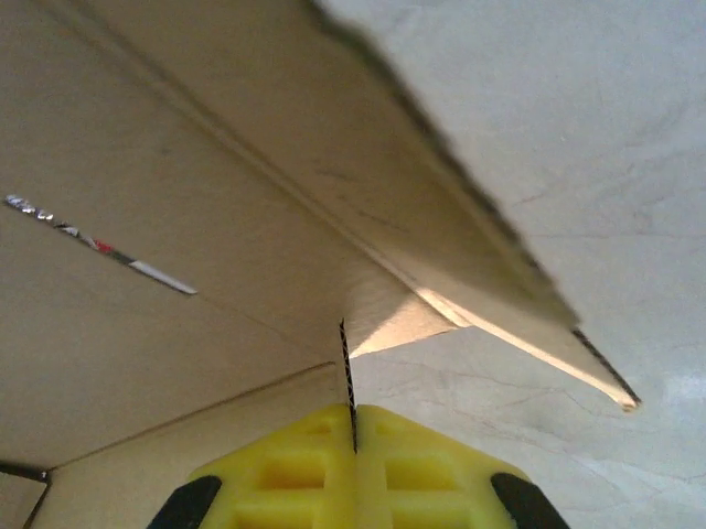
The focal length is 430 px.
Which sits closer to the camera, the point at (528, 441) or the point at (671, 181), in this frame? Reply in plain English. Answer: Of the two, the point at (528, 441) and the point at (671, 181), the one nearest the camera is the point at (671, 181).
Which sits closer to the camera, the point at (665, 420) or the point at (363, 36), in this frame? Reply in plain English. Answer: Of the two, the point at (665, 420) and the point at (363, 36), the one nearest the camera is the point at (665, 420).
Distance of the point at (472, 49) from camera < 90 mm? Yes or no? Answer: no
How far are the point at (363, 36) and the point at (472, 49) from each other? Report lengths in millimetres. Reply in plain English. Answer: Measured point to point, the point at (363, 36) and the point at (472, 49) are 60 mm apart.
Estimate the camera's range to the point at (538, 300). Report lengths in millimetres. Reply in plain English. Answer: From the viewpoint of this photo, the point at (538, 300) is 216 mm away.
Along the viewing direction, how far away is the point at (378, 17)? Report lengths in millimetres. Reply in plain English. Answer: The point at (378, 17) sits 222 mm from the camera.
